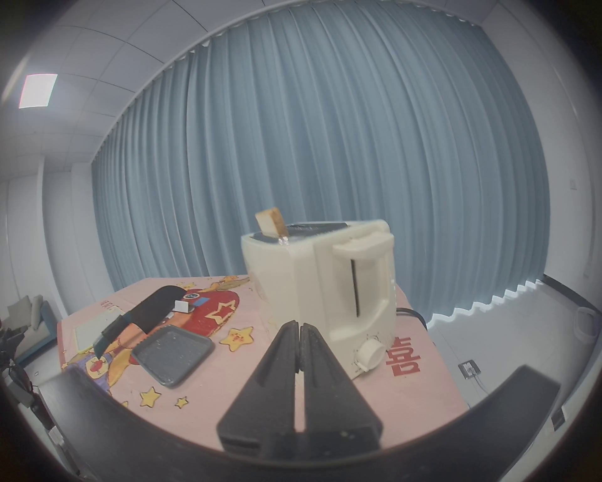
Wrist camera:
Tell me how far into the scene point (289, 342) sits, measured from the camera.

Approx. 7.1 cm.

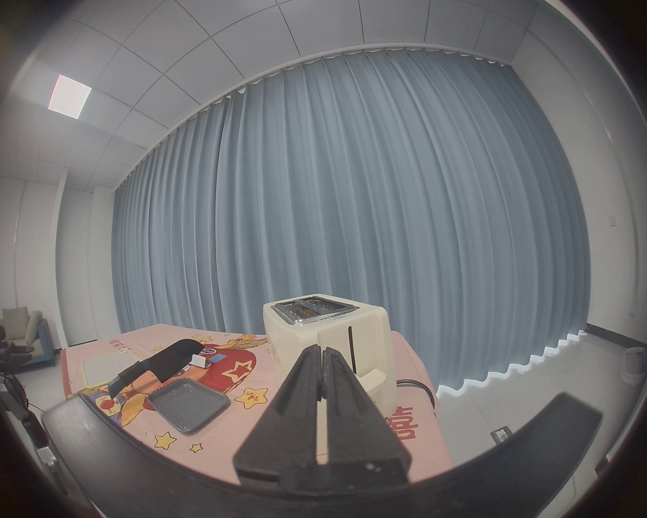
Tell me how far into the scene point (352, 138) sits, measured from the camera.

Approx. 100.4 cm.

